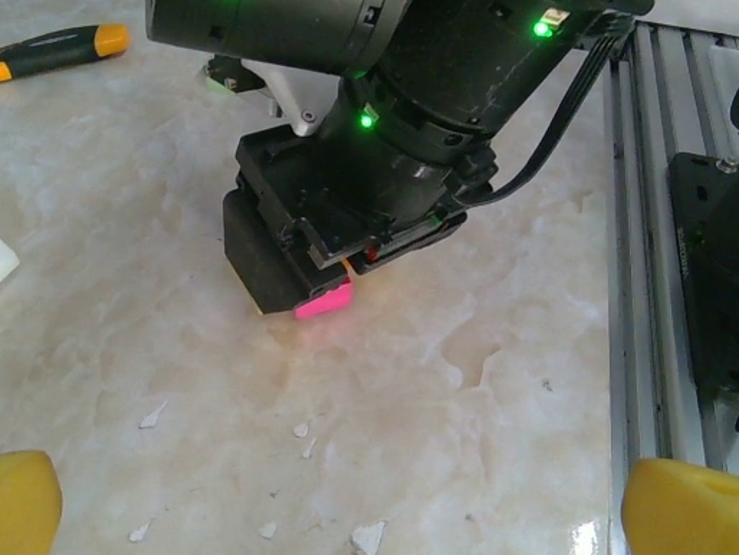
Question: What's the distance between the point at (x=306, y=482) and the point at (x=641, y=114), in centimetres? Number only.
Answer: 39.3

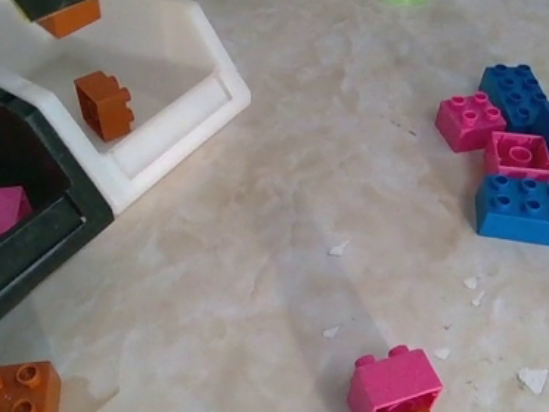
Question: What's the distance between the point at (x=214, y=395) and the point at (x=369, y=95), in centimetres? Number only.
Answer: 24.6

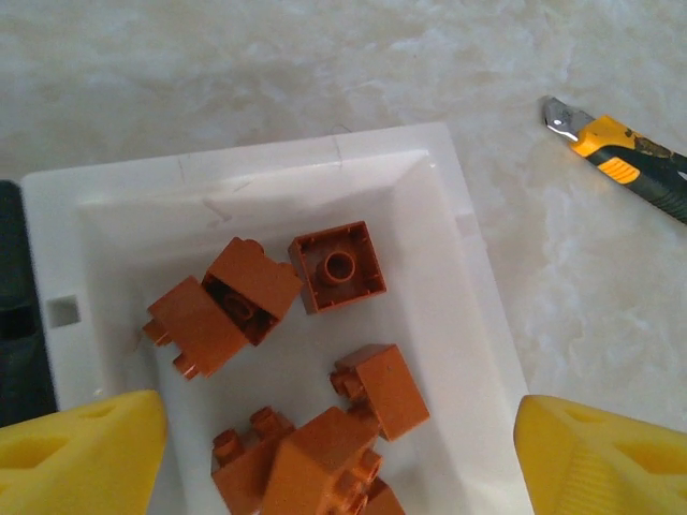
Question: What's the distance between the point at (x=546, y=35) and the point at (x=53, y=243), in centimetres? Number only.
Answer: 29.1

